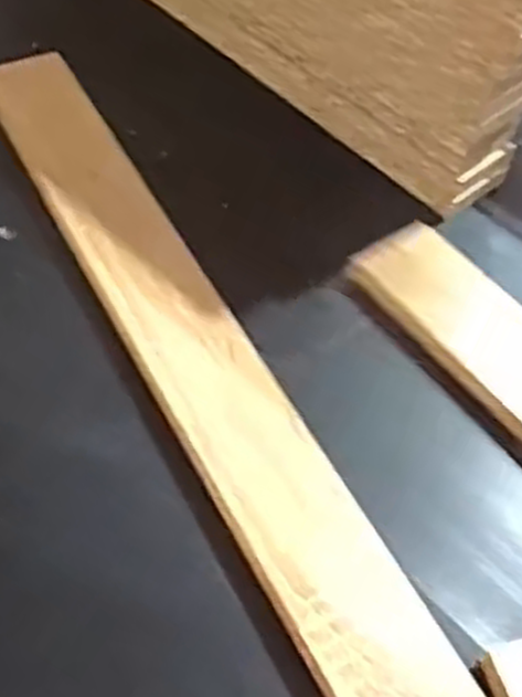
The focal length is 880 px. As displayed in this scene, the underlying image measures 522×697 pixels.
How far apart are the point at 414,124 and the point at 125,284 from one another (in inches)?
7.43

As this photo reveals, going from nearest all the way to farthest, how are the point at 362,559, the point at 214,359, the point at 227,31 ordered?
the point at 362,559 → the point at 214,359 → the point at 227,31

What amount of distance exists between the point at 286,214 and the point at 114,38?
27.2cm

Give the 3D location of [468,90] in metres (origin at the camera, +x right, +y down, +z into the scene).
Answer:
(0.106, -0.132, 0.464)

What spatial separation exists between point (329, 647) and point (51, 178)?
0.917ft

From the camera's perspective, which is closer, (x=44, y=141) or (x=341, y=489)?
(x=341, y=489)

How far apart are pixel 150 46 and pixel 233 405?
0.656 meters

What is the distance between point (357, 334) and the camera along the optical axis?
17.73 inches

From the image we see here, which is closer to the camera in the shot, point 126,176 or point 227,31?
point 126,176

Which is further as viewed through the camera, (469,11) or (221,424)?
(469,11)

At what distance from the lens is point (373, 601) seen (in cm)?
35.3

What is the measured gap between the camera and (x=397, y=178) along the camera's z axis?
52.7 cm

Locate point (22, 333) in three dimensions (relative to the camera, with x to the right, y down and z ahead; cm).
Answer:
(-11.9, -0.8, 43.2)

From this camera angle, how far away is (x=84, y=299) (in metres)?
0.441

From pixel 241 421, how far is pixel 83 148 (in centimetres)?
18.0

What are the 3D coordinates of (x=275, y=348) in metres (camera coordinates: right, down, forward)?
(0.007, 0.000, 0.451)

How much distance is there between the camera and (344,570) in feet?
1.178

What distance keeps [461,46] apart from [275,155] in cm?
55.3

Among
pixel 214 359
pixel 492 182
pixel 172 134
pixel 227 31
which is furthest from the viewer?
pixel 172 134

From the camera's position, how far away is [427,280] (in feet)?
1.557

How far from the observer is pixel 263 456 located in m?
0.388

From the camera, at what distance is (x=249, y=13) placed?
56.2 cm

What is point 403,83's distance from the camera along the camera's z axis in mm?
493
